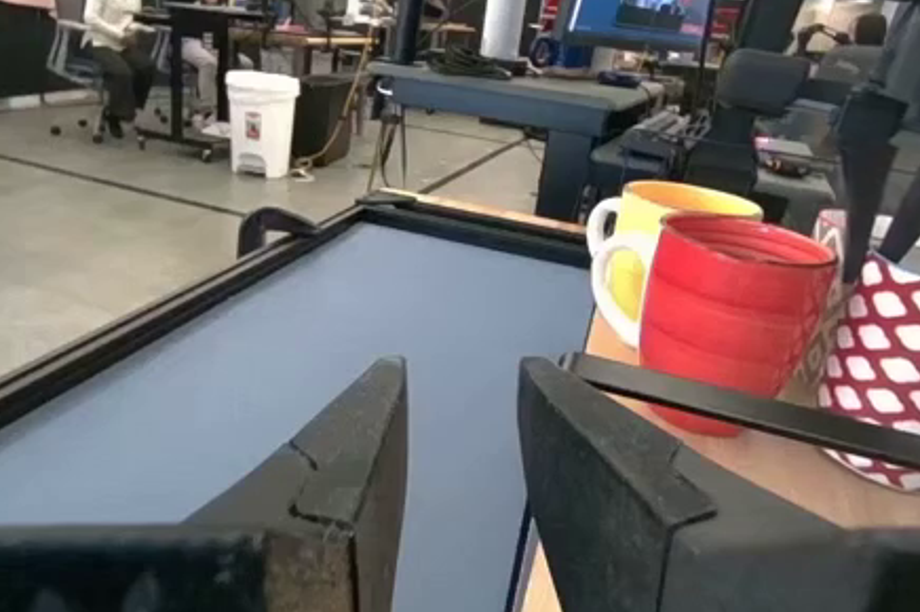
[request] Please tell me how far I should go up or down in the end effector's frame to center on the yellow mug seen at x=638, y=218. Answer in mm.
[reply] 66 millimeters down
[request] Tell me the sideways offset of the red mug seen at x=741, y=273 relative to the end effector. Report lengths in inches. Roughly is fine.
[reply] 6 inches right
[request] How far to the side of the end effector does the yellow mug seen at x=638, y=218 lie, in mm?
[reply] 140 millimeters right
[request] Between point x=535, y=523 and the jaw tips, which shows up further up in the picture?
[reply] the jaw tips
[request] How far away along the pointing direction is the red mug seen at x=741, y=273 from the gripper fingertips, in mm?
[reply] 222 millimeters
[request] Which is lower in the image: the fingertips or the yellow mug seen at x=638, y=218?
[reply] the fingertips
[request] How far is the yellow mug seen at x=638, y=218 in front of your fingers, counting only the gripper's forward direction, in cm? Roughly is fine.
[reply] 33 centimeters
